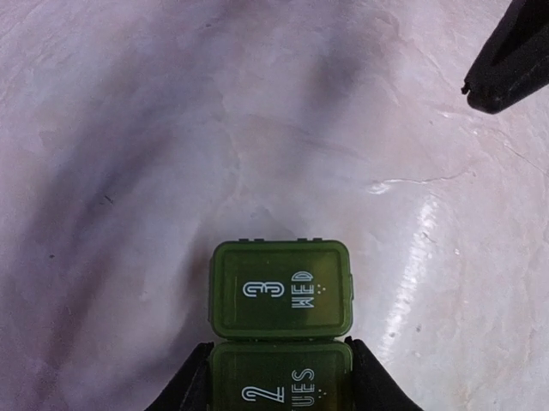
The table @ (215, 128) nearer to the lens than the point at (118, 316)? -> no
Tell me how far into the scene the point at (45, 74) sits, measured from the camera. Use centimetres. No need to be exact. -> Roughly 13 cm from the viewpoint.
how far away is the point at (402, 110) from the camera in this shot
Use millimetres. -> Roughly 137 mm.
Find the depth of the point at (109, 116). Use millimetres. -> It's 126 mm away.
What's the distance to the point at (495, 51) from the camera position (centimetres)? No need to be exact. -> It's roughly 6 cm from the lens.
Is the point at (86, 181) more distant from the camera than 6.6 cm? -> yes
